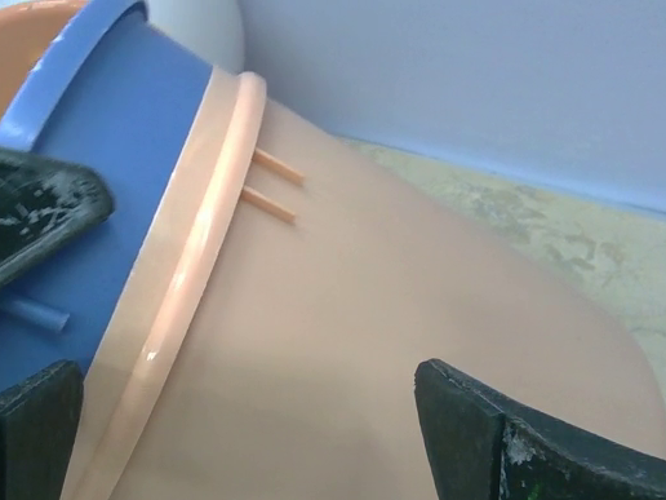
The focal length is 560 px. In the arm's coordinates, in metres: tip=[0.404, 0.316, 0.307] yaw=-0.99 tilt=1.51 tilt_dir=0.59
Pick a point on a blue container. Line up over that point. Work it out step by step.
Blue container: pixel (101, 111)
Going straight down, the gripper lands at: (261, 395)
Offset right in the picture ≈ -0.032 m
Offset up in the picture ≈ 0.066 m
Picture right, in the arm's axes = (cos(yaw), sin(yaw)) = (cos(-0.99), sin(-0.99)) = (0.549, -0.836)
Picture up, in the arm's axes = (-sin(yaw), cos(yaw)) = (0.836, 0.549)
Move = offset right × picture right + offset up × picture up = -0.032 × (0.549, -0.836) + 0.066 × (0.836, 0.549) = (0.038, 0.063) m
New position = tip + move = (0.404, 0.316) + (0.038, 0.063) = (0.442, 0.379) m
Distance to move = √(0.038² + 0.063²) = 0.074 m
Lined up before moving (within 0.02 m)? 0.074 ≥ 0.02, so no
